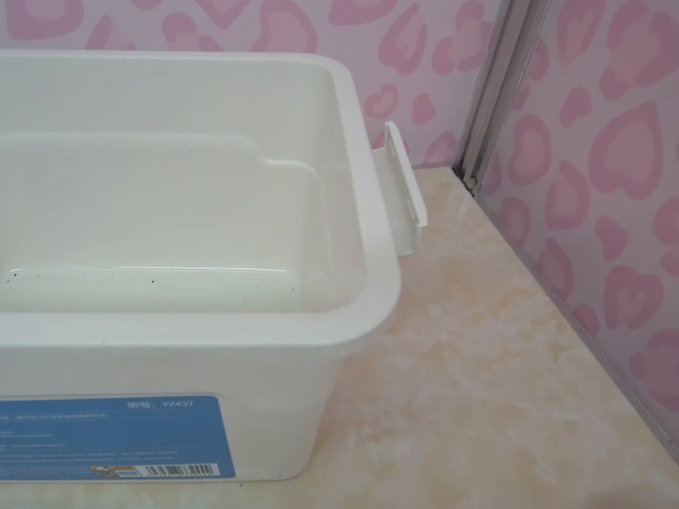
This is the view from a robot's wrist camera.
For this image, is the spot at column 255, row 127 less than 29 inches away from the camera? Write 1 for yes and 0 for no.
1
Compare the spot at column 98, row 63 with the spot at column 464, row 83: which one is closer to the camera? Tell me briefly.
The closer one is the spot at column 98, row 63.
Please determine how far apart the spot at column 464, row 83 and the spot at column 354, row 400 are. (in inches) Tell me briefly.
Best guess: 15.3 inches.
